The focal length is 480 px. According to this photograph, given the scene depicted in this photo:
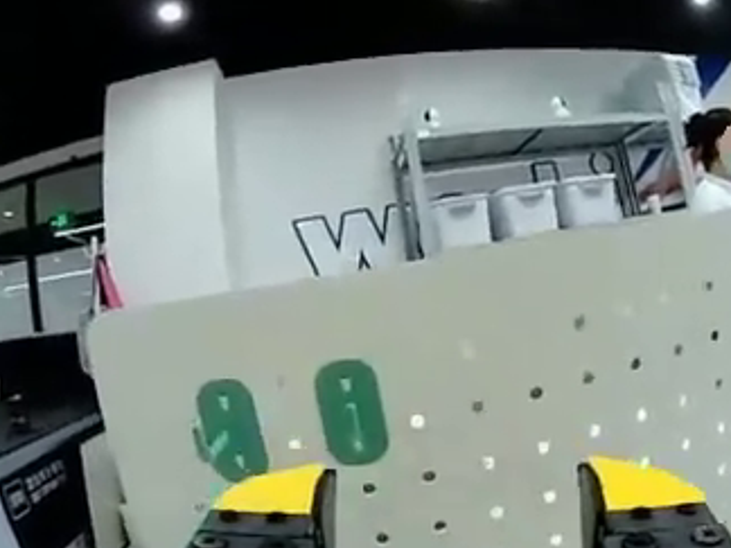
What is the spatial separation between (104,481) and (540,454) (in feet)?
7.97

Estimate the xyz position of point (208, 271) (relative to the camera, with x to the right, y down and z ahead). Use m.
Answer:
(-0.811, -0.004, 2.367)

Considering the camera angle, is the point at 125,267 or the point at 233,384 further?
the point at 125,267

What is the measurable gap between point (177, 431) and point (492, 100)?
117.09 inches

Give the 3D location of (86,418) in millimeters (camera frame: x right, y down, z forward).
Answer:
(-1426, 726, 2028)

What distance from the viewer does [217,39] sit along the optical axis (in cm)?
264.8

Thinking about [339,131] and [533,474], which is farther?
[339,131]

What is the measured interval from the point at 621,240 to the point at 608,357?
0.05m

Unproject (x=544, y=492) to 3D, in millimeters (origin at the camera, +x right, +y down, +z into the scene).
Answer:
(76, 100, 187)

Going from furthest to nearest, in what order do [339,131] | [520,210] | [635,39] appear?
[635,39] > [339,131] > [520,210]

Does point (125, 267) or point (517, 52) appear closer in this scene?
point (125, 267)

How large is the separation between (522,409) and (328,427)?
0.267 ft

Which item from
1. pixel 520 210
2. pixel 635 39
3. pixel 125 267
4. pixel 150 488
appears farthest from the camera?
pixel 635 39

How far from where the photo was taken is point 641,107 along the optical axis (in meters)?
2.50

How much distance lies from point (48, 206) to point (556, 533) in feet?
12.94

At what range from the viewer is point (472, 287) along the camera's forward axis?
191 millimetres

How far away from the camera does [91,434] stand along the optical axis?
75.04 inches

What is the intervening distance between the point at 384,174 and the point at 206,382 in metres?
2.60

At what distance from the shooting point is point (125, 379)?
0.615ft

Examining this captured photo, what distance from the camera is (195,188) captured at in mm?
2392

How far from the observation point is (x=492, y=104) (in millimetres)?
2779

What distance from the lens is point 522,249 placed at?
0.632ft

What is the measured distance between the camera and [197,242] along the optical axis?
7.787 feet
